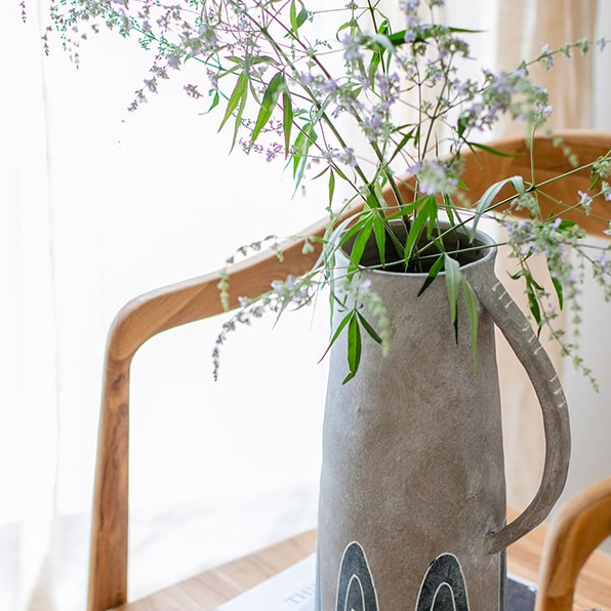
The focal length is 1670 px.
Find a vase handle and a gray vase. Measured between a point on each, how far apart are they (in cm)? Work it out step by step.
Vase handle: at (545, 402), depth ~ 122.9 cm
Gray vase: at (426, 483), depth ~ 124.1 cm
Difference across the image ~ 10.6 cm
Depth difference = 124.1 - 122.9 = 1.2 cm
Distance = sqrt(difference across the image**2 + depth difference**2) = sqrt(10.6**2 + 1.2**2) = 10.7 cm
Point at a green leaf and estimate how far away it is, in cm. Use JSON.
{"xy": [424, 34], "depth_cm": 109.8}
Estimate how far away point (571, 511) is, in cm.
108.5
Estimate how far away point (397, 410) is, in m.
1.232
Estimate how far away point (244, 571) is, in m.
1.549
